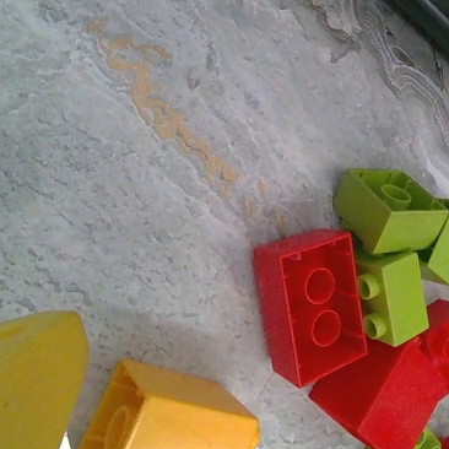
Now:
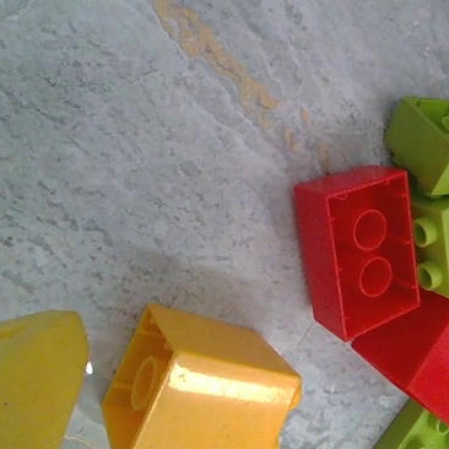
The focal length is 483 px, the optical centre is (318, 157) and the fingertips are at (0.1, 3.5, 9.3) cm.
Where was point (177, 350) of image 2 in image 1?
[148, 395]
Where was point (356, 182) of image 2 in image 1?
[307, 243]
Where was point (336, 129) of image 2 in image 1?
[290, 197]
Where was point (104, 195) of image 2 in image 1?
[85, 260]
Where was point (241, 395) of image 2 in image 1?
[205, 438]
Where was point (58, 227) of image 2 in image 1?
[43, 289]
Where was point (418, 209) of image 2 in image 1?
[362, 266]
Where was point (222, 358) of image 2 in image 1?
[190, 403]
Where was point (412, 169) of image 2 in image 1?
[357, 231]
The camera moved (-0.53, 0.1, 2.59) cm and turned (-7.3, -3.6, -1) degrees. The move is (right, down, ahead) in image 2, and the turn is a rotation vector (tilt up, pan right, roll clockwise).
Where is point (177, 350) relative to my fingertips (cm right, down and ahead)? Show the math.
Match in image 1: (148, 395)
Lens distortion: small
Corrected for the turn = (148, 395) rotated by (7.3, 3.6, 1) degrees = (186, 316)
Parallax in y = 316 - 350 = -34 px
Pixels from centre = 316 - 157 = 159 px
Depth = (focal length * move down - pixels from centre * move ahead) / parallax = (483 * 0.1 - 159 * 2.59) / (-34) = (48.3 - 411.81) / (-34) = -363.51 / (-34) = 10.7 cm
Right of the camera = (x - centre x) * depth / focal length = (177 - 318) * 10.7 / 483 = -3.1 cm
Down from the camera = (y - centre y) * depth / focal length = (350 - 157) * 10.7 / 483 = 4.3 cm
From the fingertips = (right, down, depth) - fingertips = (-3.1, 4.3, 10.7) - (0.1, 3.5, 9.3) = (-3.2, 0.8, 1.4) cm
Is that point where the fingertips would close? maybe
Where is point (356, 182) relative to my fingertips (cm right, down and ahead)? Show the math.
Match in image 1: (307, 243)
Lens distortion: small
Corrected for the turn = (307, 243) rotated by (7.3, 3.6, 1) degrees = (336, 181)
Parallax in x = 336 - 356 = -20 px
Pixels from centre = 336 - 318 = 18 px
Depth = (focal length * move right - pixels from centre * move ahead) / parallax = (483 * (-0.53) - 18 * 2.59) / (-20) = (-255.99 - 46.62) / (-20) = -302.61 / (-20) = 15.1 cm
Right of the camera = (x - centre x) * depth / focal length = (356 - 318) * 15.1 / 483 = 1.2 cm
Down from the camera = (y - centre y) * depth / focal length = (182 - 157) * 15.1 / 483 = 0.8 cm
From the fingertips = (right, down, depth) - fingertips = (1.2, 0.8, 15.1) - (0.1, 3.5, 9.3) = (1.1, -2.7, 5.8) cm
Is that point where the fingertips would close? no
